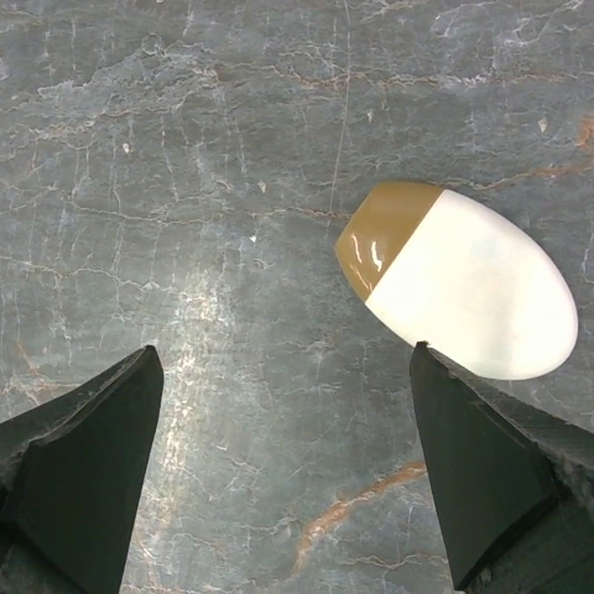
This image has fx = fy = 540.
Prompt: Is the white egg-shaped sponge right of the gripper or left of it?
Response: It's right for the white egg-shaped sponge.

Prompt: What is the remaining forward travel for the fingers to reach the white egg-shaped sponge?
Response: Something like 0.051 m.

